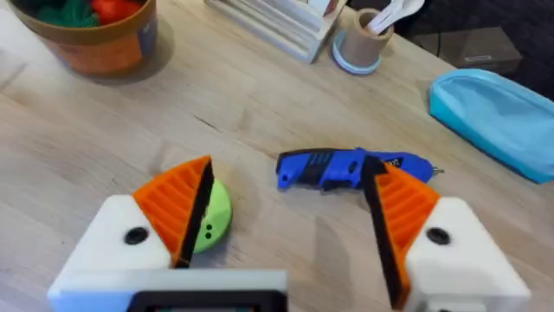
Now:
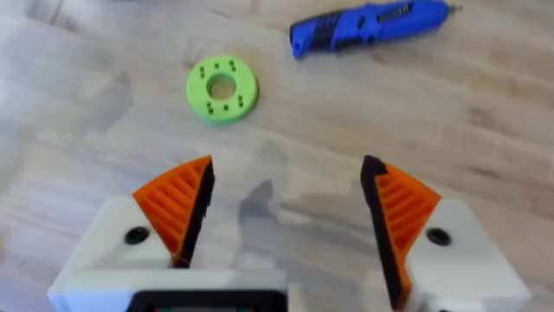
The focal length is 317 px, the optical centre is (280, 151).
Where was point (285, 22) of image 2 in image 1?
[274, 148]
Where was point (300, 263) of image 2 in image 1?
out of view
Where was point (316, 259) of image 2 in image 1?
out of view
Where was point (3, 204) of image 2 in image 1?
out of view
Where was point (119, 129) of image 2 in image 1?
[39, 237]
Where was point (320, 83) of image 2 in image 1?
[301, 221]
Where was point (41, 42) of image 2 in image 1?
out of view
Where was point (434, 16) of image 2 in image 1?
[421, 174]
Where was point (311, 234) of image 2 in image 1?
out of view
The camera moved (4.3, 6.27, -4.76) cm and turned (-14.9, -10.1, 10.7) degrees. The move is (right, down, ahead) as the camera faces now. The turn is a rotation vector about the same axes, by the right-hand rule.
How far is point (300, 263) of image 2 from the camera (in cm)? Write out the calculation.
Match in image 1: out of view, so can't triangulate
Depth ~ 38.6 cm
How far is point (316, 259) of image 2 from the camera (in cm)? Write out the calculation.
Match in image 1: out of view, so can't triangulate
Depth ~ 38.7 cm
